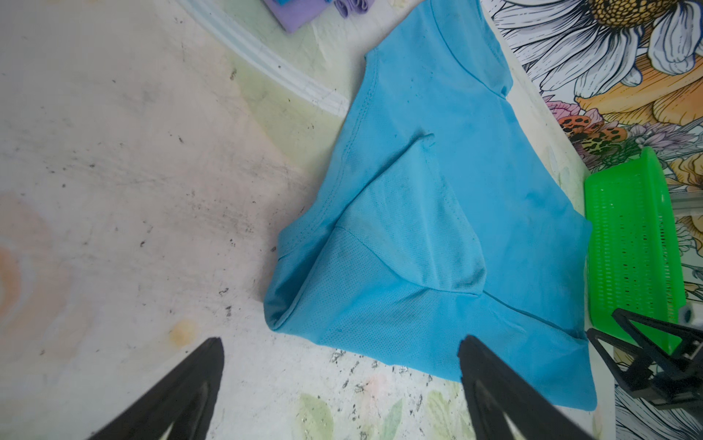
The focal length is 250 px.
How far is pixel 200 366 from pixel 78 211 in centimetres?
9.4

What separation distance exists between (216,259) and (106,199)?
0.057 metres

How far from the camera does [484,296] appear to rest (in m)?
0.284

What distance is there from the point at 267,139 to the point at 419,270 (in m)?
0.167

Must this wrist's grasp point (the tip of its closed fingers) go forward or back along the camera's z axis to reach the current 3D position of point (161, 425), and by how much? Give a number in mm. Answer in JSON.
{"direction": "back", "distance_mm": 30}

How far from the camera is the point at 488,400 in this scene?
0.263ft

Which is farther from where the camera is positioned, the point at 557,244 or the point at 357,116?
the point at 557,244

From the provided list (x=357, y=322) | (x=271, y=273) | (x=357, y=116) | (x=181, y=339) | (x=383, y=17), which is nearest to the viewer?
(x=181, y=339)

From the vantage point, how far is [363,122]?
0.208m

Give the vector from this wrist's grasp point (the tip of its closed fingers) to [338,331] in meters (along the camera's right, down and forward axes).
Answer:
(-0.002, 0.028, 0.079)

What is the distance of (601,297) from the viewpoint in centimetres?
47.2

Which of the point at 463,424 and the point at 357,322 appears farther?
the point at 463,424

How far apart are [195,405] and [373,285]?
128 millimetres

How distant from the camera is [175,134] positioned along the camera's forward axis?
13.7cm

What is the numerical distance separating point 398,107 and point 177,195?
0.195 metres

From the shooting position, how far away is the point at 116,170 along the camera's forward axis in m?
0.122

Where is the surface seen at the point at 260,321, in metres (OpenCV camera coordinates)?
(-0.050, 0.063, 0.152)

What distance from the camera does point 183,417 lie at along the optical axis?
79 millimetres

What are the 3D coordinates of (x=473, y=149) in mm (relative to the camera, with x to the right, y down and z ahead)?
(158, -70, 297)

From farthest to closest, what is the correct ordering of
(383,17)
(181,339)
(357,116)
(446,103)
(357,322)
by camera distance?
(446,103)
(383,17)
(357,116)
(357,322)
(181,339)

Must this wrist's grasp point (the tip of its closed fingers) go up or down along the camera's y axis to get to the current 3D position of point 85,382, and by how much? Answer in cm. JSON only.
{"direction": "down", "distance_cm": 2.0}

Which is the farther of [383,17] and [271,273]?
[383,17]

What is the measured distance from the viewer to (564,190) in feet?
1.569

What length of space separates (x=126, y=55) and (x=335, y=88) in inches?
5.13

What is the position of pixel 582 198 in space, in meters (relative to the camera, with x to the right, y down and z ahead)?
(0.522, -0.026, 0.534)

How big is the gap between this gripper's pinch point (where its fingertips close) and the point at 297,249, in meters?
0.073

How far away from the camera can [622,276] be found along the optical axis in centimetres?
44.9
